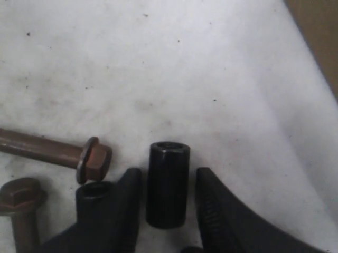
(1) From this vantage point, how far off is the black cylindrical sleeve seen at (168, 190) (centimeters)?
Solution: Estimated at 10.3 cm.
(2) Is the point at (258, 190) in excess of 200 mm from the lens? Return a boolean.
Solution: false
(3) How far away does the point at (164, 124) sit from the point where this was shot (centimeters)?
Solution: I'd estimate 11.9 cm.
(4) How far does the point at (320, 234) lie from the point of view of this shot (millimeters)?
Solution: It's roughly 130 mm from the lens.
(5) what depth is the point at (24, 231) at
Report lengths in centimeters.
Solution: Its depth is about 11.1 cm.
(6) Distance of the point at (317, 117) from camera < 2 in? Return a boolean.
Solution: false
